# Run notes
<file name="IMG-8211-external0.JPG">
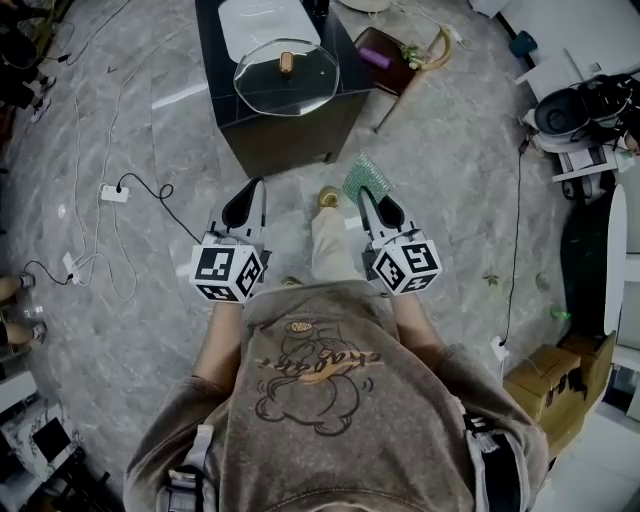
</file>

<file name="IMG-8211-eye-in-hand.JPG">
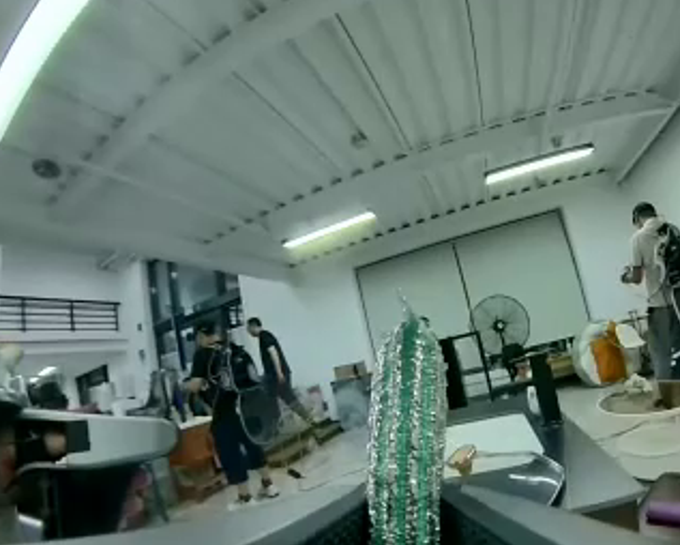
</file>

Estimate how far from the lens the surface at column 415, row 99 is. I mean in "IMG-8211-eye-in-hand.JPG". ~8.3 ft
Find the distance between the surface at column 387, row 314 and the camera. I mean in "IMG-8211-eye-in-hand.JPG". ~17.2 ft
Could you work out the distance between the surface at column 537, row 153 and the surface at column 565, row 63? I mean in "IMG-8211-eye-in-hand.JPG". ~5.1 ft
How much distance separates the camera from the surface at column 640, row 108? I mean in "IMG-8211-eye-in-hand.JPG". ~7.4 ft
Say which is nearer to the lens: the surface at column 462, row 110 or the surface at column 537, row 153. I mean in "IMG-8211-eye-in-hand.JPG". the surface at column 462, row 110
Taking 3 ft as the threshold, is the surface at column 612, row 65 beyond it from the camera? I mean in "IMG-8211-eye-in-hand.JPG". yep
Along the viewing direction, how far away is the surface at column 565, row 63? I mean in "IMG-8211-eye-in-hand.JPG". ~6.8 ft
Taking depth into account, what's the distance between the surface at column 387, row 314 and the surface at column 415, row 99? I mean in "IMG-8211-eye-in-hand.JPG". ~11.3 ft
